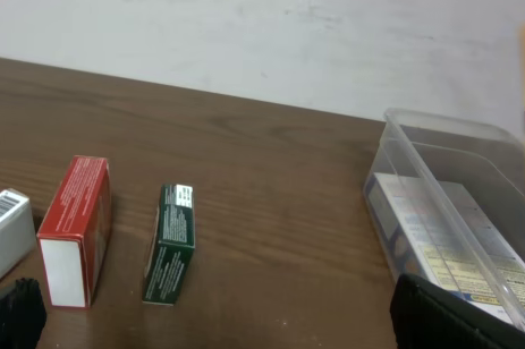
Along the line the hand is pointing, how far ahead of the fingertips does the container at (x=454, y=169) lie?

27.7 centimeters.

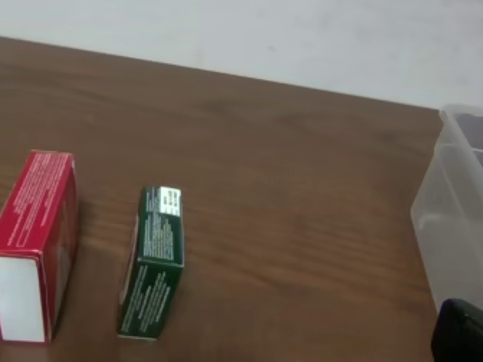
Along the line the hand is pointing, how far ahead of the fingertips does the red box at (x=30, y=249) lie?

11.1 centimeters.

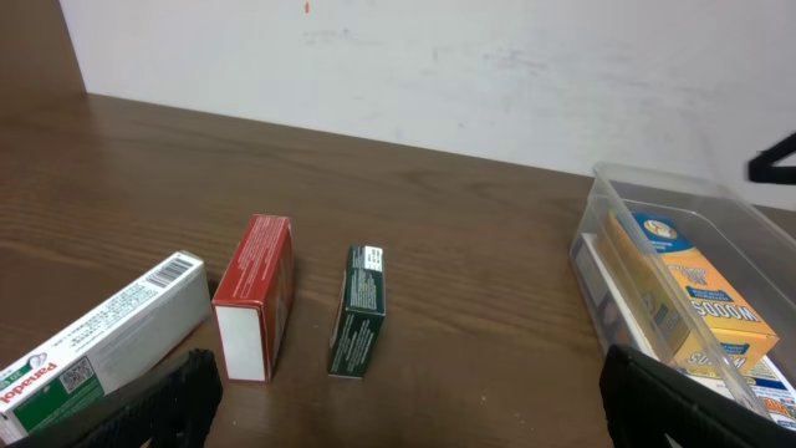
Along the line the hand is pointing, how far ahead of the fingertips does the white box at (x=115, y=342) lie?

9.9 centimeters.

